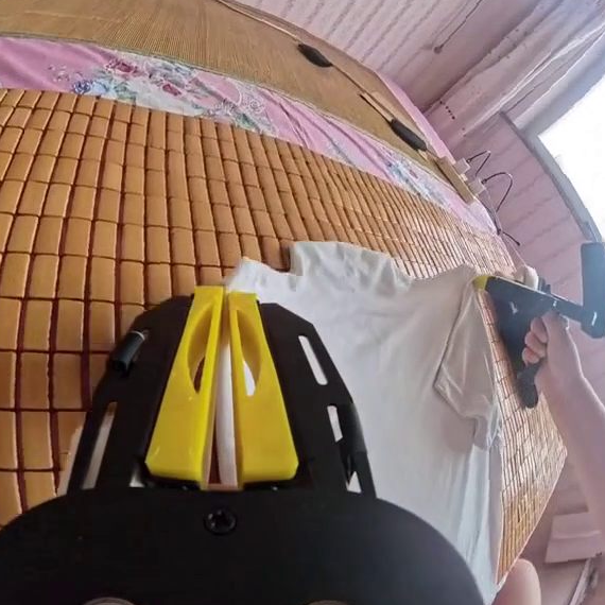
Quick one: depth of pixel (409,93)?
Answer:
1563 millimetres
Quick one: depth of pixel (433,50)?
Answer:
1286 millimetres
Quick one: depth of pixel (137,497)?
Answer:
45 millimetres
